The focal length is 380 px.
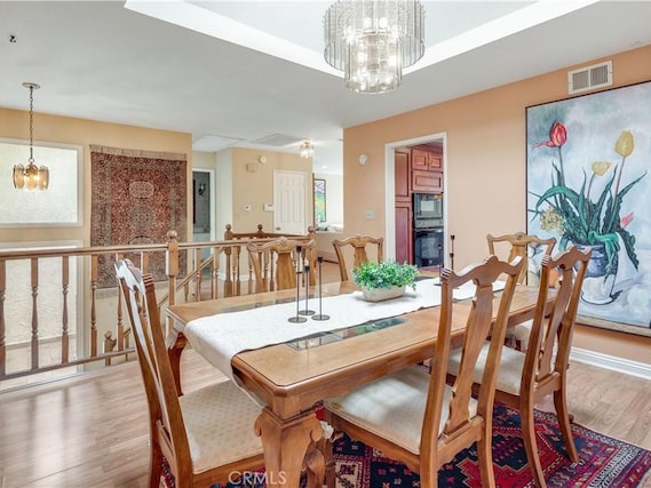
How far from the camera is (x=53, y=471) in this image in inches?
68.1

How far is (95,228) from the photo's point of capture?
4803 millimetres

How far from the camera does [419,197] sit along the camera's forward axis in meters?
5.28

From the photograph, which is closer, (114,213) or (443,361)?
(443,361)

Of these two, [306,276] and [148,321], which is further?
[306,276]

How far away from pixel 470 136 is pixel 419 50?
6.04ft

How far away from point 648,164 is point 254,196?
18.6ft

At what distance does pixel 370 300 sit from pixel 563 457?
120 cm

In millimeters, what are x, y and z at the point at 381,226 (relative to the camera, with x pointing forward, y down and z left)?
(4933, -222, -728)

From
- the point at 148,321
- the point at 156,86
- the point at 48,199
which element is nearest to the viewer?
the point at 148,321

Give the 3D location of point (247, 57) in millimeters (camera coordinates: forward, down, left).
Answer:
(2963, -1464, 612)

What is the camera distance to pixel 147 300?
103 centimetres

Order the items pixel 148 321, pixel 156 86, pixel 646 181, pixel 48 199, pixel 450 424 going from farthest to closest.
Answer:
1. pixel 48 199
2. pixel 156 86
3. pixel 646 181
4. pixel 450 424
5. pixel 148 321

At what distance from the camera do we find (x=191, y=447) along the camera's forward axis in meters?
1.17

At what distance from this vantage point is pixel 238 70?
3.20 m

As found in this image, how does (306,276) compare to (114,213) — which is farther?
(114,213)

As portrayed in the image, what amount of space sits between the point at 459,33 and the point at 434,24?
0.26 m

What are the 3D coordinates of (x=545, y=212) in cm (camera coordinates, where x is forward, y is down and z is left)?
(334, -28, -192)

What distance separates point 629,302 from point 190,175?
5361 mm

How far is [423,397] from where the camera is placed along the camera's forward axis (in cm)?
145

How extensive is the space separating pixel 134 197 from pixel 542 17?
4.85 m

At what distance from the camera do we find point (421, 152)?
5.34 meters

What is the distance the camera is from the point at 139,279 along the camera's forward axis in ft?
3.48
